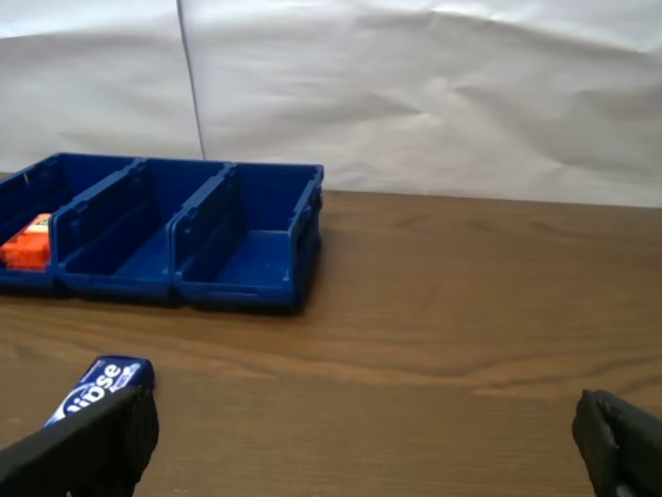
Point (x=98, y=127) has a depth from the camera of 63.7 cm.
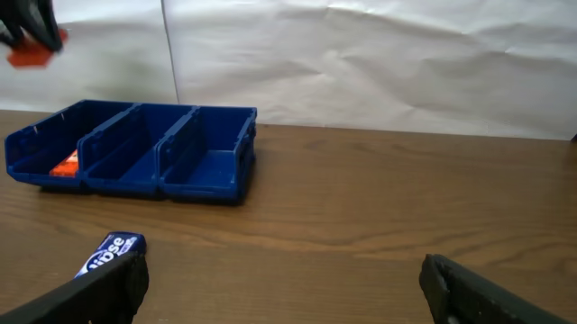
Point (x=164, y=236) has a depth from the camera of 34.0 cm.
